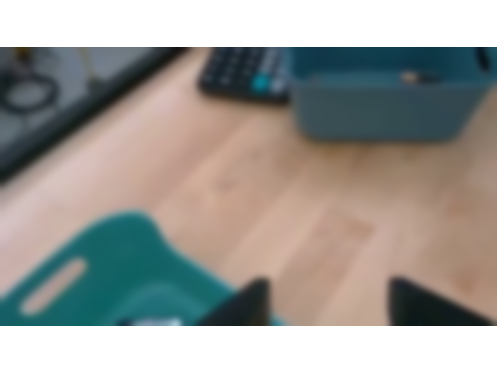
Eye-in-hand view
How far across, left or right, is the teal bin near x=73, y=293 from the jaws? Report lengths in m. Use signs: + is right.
-0.164
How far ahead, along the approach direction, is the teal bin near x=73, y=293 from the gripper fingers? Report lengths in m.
0.132
